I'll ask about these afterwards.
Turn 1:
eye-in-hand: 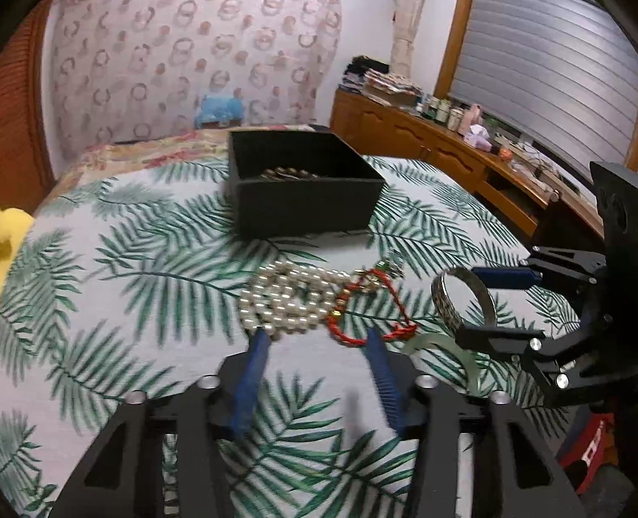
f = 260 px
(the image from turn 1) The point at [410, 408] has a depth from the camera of 2.7 in.
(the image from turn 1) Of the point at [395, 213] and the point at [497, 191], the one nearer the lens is the point at [395, 213].
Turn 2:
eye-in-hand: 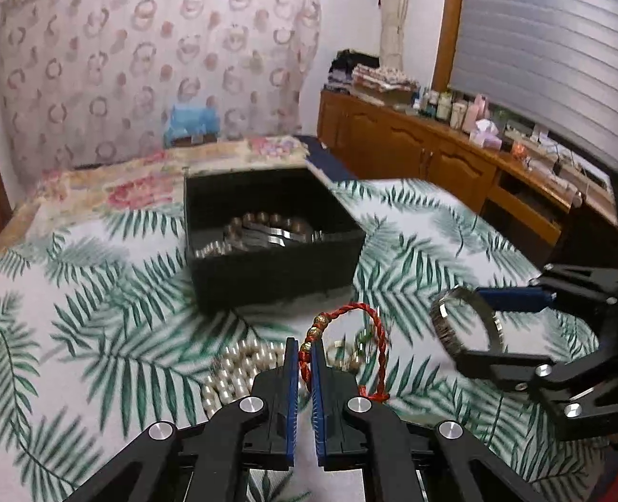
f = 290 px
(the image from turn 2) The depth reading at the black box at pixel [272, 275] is 8.1 in.
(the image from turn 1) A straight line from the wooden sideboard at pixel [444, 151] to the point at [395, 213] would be 48.6 in long.
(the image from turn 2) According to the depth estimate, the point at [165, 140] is 68.3 in from the camera.
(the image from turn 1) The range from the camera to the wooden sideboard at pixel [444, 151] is 48.0 in.
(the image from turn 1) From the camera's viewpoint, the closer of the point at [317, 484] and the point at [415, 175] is the point at [317, 484].
